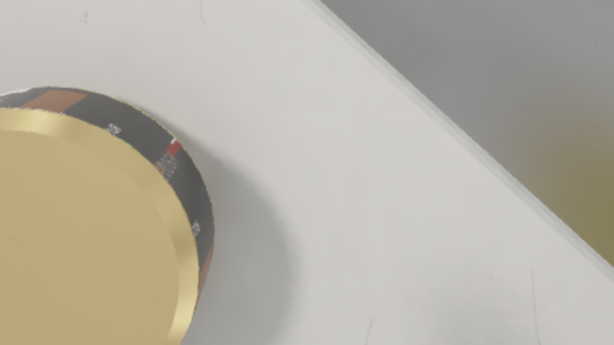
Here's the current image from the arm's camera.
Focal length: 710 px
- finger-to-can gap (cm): 11
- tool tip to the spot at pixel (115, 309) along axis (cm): 5
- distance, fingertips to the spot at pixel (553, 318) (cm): 16
